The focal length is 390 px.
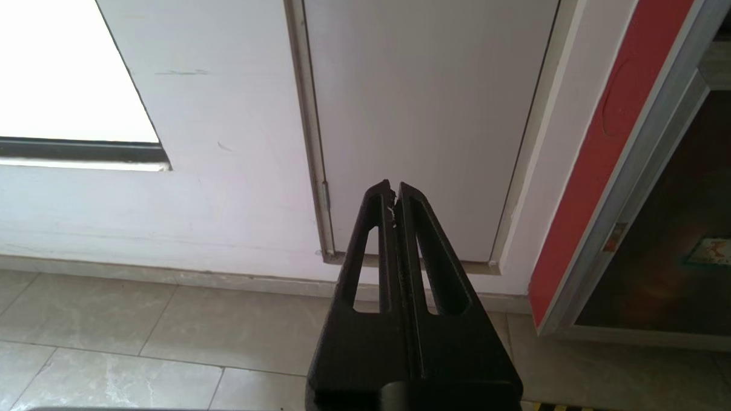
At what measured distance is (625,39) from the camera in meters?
0.752

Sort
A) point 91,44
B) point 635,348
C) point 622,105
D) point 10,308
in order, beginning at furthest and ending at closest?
point 10,308, point 635,348, point 91,44, point 622,105

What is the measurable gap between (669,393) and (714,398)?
116 mm

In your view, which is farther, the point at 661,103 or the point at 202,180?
the point at 202,180

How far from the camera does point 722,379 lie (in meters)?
1.150

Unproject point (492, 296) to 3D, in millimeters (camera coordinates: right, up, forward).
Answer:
(418, -299, 1297)

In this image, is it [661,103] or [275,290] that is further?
[275,290]

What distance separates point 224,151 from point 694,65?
0.979m

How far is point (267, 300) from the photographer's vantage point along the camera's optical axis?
138.1cm

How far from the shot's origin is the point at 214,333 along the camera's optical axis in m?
1.306

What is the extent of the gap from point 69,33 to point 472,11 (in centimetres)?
94.5

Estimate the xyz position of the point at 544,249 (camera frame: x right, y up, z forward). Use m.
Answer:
(0.499, -0.124, 1.105)

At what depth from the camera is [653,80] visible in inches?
25.97

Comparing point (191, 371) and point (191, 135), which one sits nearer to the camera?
point (191, 135)

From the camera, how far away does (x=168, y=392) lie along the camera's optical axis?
3.845 feet

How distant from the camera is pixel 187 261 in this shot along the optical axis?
138.4cm

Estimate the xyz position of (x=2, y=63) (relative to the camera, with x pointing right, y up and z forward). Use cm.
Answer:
(-96.2, 37.5, 103.2)

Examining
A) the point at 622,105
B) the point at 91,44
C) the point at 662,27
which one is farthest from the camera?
the point at 91,44

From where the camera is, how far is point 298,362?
1.233 metres

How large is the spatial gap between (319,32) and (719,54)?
0.694 meters

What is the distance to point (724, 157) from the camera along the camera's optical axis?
699 mm

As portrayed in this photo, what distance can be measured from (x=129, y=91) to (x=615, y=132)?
3.767ft

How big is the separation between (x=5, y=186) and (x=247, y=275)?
0.819 metres
